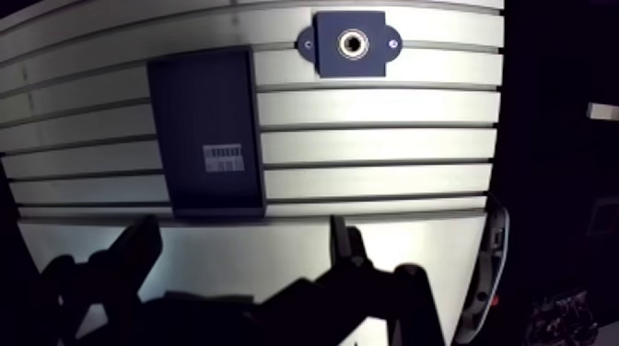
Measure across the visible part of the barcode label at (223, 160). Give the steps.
Physical span ≈ 3.5 cm
Opposite edges: (222, 144), (224, 171)
Apparent span = sqrt((224 - 222)^2 + (171 - 144)^2) = 27 px
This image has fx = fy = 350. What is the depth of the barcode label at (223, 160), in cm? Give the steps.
Depth = focal length * physical span / apparent span = 350 * 3.5 / 27 = 45.4 cm
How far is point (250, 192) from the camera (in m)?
0.456
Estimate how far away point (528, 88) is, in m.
1.301
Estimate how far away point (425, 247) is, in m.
0.481
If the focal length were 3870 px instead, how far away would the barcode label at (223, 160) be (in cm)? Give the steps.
Depth = focal length * physical span / apparent span = 3870 * 3.5 / 27 = 501.7 cm
